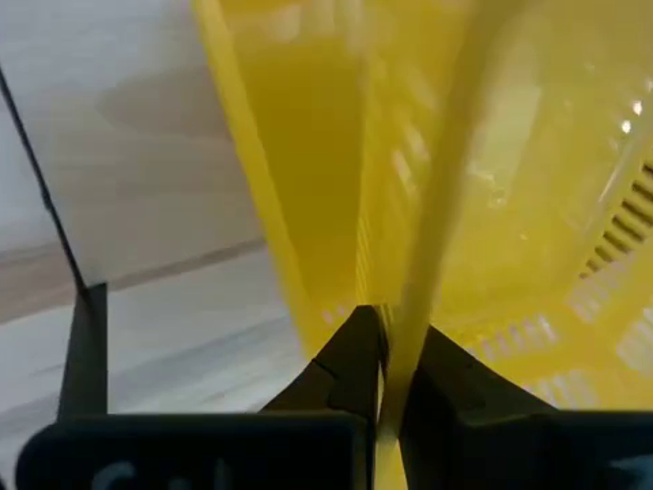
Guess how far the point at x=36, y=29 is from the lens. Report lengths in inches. approx. 6.0 inches
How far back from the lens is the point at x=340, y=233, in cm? approx. 23.0 centimetres
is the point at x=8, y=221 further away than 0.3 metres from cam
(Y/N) N
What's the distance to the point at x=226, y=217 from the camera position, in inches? approx. 8.8 inches
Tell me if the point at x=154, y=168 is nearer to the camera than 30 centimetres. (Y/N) Y
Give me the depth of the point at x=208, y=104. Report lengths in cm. approx. 19.2 centimetres
